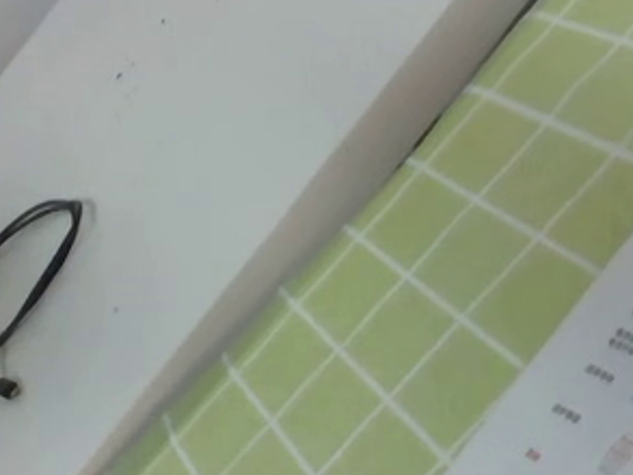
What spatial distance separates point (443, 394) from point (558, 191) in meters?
0.087

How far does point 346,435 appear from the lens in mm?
473

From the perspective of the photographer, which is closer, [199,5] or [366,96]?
[366,96]

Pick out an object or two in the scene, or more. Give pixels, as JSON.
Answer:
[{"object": "black cable", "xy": [1, 296]}]

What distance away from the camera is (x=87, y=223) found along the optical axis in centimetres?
79.4

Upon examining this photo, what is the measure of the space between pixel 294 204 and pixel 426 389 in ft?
0.635

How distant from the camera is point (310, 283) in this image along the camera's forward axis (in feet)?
1.836

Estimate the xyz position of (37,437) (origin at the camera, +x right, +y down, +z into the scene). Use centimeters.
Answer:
(-14.4, 10.3, 66.7)

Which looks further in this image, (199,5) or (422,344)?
(199,5)

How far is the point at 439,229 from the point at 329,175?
0.130 metres

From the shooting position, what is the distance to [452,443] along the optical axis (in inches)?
16.91

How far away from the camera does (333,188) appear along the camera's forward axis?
64.1cm

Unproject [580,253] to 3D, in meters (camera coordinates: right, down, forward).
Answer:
(0.088, 0.006, 0.449)

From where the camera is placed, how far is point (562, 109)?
0.511m

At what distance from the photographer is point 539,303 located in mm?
447

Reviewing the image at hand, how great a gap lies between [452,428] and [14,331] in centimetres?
40.5

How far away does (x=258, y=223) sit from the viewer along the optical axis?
25.30 inches

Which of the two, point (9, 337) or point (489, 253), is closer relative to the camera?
point (489, 253)
